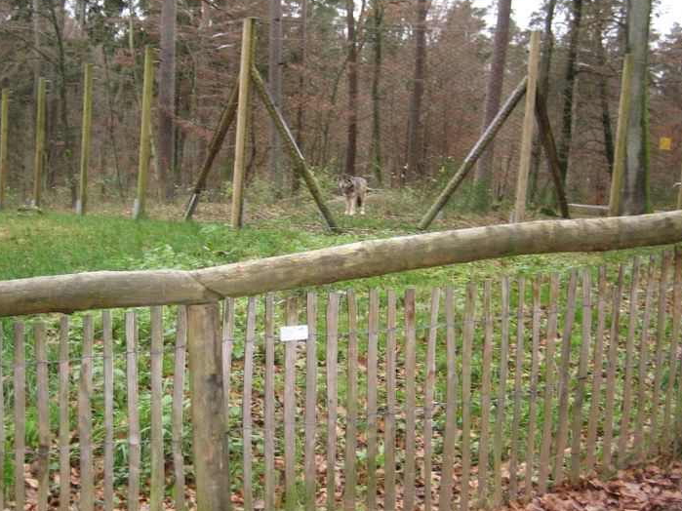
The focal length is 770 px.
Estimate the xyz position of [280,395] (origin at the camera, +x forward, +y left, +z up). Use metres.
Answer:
(5.37, 0.43, -0.99)

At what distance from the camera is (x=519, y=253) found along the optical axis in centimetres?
378

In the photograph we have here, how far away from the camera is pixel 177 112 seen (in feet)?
86.4

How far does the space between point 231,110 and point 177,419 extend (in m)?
6.96

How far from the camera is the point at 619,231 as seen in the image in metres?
4.00

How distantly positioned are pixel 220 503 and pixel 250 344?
2.22 feet

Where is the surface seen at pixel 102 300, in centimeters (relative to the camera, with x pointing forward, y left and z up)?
(301, 95, -18)

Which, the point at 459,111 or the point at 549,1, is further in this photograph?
the point at 459,111

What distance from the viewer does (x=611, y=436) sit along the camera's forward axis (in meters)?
4.18

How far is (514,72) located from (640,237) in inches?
1053

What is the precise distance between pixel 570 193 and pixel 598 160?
1.39 meters

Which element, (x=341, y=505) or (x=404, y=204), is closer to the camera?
(x=341, y=505)

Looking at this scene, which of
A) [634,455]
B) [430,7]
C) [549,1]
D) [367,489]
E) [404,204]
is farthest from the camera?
[430,7]

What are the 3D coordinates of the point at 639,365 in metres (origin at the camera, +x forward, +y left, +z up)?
(4.28, -1.63, -0.60)

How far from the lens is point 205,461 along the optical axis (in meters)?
3.16

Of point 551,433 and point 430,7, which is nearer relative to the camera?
point 551,433

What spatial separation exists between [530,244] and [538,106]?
627cm

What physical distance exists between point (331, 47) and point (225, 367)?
84.7 ft

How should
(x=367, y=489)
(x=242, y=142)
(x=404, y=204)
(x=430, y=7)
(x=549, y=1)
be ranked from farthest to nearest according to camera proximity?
(x=430, y=7), (x=549, y=1), (x=404, y=204), (x=242, y=142), (x=367, y=489)

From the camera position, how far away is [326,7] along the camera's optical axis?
29.6m

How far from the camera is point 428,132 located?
29.6m

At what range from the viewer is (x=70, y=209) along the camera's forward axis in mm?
14055

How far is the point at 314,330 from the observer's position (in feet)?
10.9
